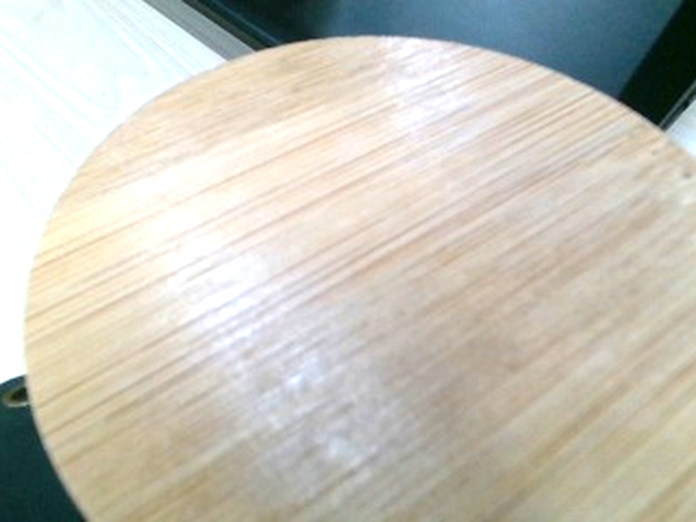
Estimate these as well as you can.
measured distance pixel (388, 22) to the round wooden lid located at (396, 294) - 20.2 centimetres
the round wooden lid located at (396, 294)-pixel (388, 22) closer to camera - The round wooden lid located at (396, 294)
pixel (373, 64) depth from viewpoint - 5.6 centimetres
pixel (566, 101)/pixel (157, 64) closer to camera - Pixel (566, 101)
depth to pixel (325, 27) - 20.5 centimetres
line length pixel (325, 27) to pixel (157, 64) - 7.6 centimetres
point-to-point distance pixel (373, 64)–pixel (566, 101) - 2.2 centimetres
